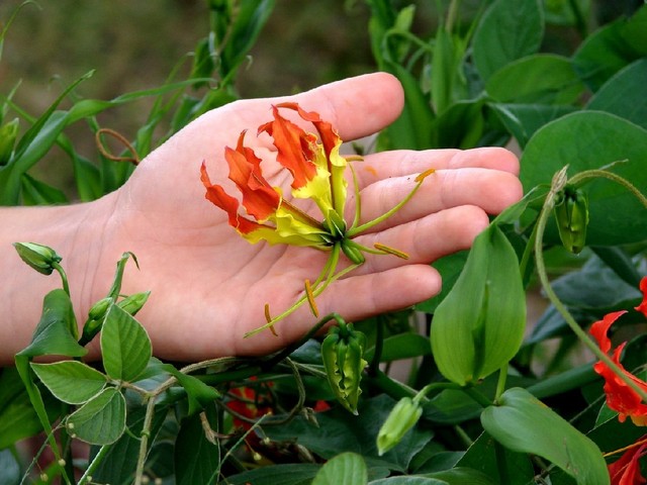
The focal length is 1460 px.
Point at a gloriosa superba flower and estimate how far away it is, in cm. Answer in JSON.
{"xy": [305, 184], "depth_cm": 62.8}
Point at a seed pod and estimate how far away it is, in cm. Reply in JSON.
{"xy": [345, 363], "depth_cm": 57.1}
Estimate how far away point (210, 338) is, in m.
0.680
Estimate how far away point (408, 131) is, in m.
0.823
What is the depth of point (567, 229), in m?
0.565
